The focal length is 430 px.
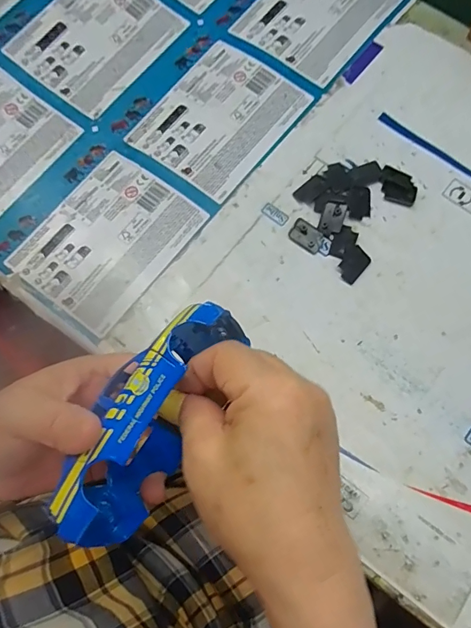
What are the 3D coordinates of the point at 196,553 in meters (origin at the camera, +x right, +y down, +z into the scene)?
(-0.031, 0.194, 0.319)

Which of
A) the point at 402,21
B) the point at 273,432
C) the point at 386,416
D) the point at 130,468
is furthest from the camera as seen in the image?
the point at 402,21

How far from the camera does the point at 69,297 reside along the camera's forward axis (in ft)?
1.144

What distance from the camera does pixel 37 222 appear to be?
378 mm

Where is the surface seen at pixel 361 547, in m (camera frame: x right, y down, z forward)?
(0.086, 0.160, 0.264)

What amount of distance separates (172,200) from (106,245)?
66 millimetres

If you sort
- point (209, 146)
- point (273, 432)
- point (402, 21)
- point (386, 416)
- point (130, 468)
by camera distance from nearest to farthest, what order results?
point (273, 432)
point (130, 468)
point (386, 416)
point (209, 146)
point (402, 21)

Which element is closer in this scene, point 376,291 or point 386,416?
point 386,416

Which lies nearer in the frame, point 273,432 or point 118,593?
point 273,432

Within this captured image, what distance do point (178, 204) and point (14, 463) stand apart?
23.4 centimetres

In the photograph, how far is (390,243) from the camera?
1.149 ft

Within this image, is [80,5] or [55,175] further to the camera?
[80,5]

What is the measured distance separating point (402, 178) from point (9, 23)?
15.07 inches

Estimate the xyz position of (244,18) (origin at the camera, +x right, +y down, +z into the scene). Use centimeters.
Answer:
(1.1, -26.6, 44.2)

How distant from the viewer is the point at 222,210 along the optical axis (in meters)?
0.369

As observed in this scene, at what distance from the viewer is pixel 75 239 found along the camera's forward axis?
36.7 centimetres

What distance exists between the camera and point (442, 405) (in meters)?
0.297

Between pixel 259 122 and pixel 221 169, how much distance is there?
5.7 cm

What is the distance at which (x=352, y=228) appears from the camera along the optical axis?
0.352 m

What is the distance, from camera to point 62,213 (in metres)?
0.380

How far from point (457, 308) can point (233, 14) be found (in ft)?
1.124

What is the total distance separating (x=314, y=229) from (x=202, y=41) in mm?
220

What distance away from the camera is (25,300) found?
352 millimetres
